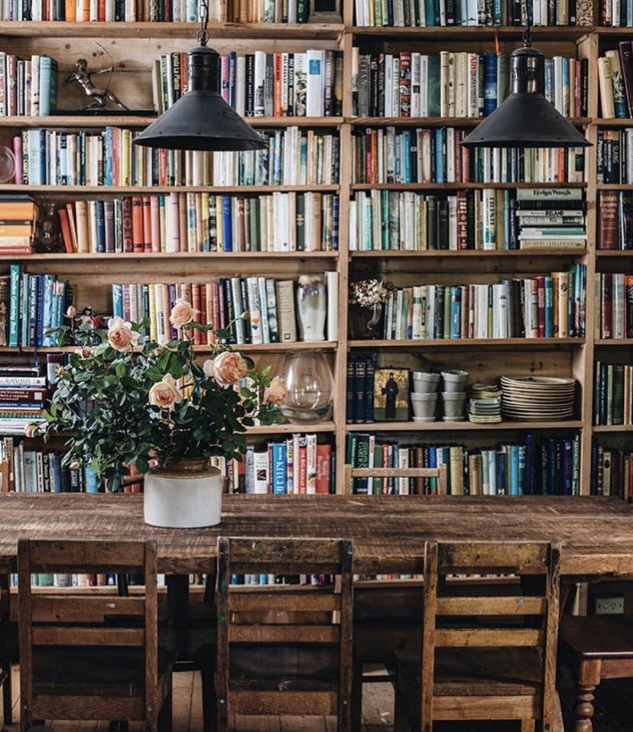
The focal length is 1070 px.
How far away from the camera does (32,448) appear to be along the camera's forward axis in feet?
14.8

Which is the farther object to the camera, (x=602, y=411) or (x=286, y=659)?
(x=602, y=411)

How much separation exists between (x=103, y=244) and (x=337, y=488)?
1.37 metres

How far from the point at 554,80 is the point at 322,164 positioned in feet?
3.31

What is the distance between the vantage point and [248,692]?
8.55 ft

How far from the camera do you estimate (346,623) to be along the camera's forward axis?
2562 millimetres

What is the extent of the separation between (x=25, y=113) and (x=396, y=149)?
1.49 metres

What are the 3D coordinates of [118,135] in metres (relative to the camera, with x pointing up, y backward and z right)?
(0.92, -4.29, -0.79)

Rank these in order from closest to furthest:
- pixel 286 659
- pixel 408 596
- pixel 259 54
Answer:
1. pixel 286 659
2. pixel 408 596
3. pixel 259 54

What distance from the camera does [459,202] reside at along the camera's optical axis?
14.5ft

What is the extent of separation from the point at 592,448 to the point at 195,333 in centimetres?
173

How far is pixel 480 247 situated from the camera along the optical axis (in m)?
4.44

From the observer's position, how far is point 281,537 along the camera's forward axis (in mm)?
2807

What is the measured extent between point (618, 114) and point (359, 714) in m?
2.65

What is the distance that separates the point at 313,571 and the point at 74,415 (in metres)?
0.88

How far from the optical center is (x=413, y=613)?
338cm

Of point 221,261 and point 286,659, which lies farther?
point 221,261

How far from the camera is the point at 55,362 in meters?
4.33

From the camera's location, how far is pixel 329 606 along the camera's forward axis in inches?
101

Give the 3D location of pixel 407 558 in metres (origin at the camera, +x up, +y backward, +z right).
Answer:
(-0.49, -2.76, 0.23)

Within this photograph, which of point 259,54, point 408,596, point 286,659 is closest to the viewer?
point 286,659

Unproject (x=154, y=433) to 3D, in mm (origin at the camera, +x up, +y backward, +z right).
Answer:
(-185, -2943, -445)

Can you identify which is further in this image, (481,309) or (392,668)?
(481,309)
